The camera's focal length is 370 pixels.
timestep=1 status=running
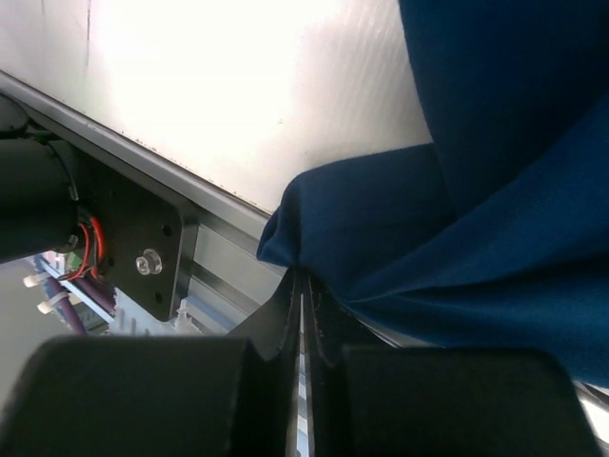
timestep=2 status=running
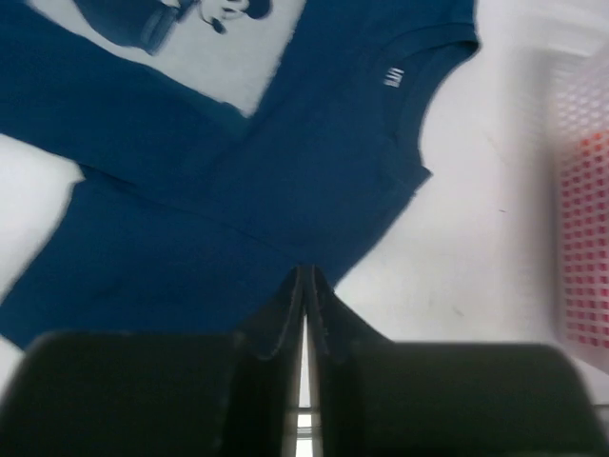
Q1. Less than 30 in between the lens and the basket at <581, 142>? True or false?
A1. true

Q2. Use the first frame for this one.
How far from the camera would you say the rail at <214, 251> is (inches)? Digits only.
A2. 6.4

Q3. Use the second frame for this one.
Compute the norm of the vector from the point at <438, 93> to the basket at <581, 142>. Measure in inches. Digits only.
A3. 5.4

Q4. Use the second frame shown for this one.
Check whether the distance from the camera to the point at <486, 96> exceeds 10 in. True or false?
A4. true

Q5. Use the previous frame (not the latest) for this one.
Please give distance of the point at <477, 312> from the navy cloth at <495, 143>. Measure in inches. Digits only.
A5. 1.9

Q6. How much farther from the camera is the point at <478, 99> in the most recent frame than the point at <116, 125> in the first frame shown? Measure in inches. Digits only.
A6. 8.1

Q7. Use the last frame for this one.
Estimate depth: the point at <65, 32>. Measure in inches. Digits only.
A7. 11.0

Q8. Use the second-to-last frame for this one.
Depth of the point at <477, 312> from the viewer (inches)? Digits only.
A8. 4.2

